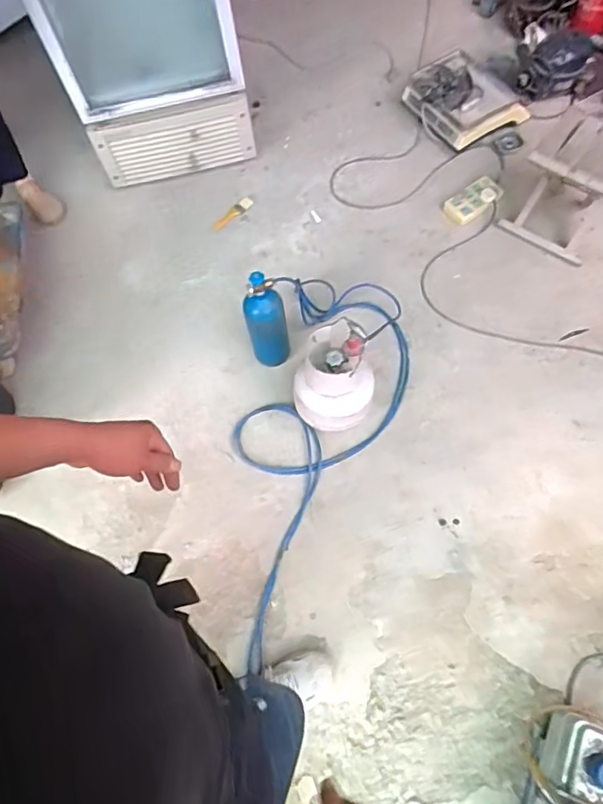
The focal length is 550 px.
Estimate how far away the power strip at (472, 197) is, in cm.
176.3
